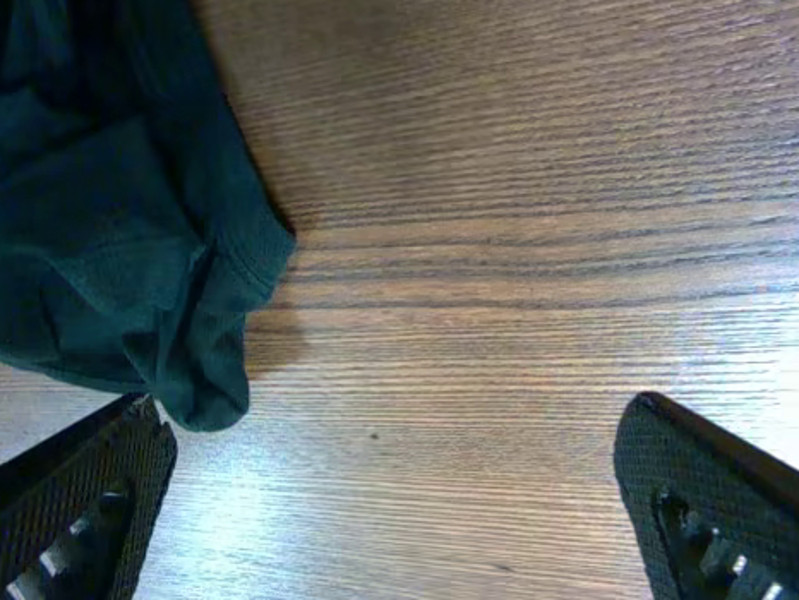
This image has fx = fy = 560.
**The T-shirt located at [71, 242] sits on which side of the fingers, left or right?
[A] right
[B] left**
B

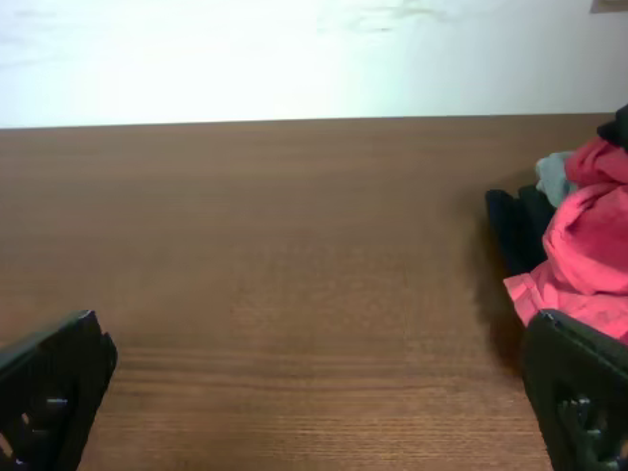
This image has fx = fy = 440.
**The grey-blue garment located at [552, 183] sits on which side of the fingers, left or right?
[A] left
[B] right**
B

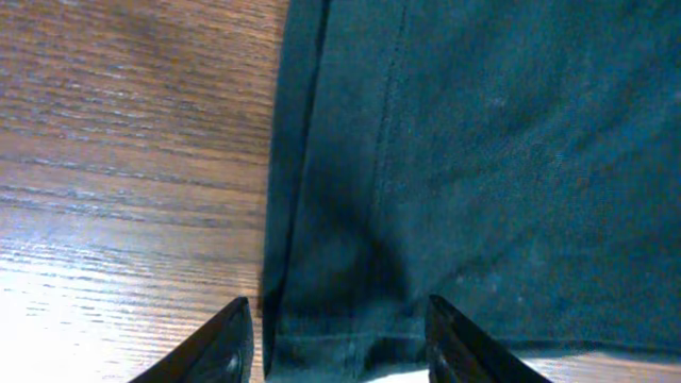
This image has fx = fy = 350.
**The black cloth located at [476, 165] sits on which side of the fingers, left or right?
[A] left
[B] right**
B

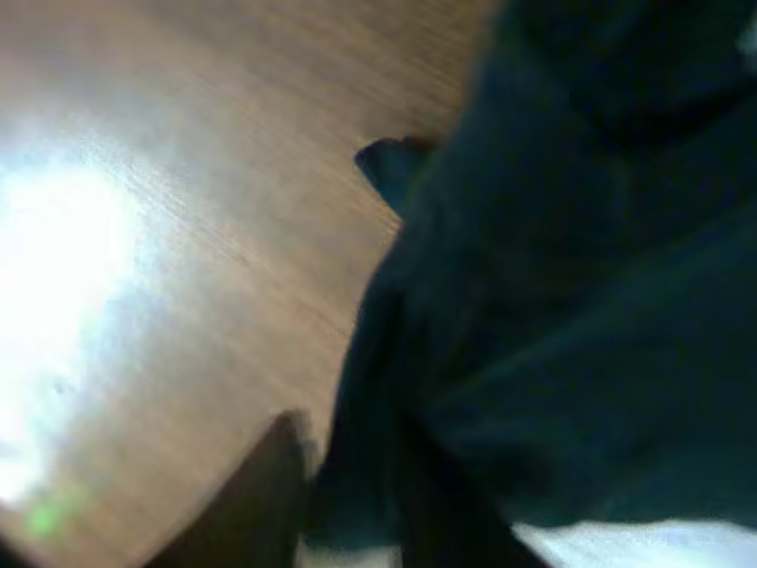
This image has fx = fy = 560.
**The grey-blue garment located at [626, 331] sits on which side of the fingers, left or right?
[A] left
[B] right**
B

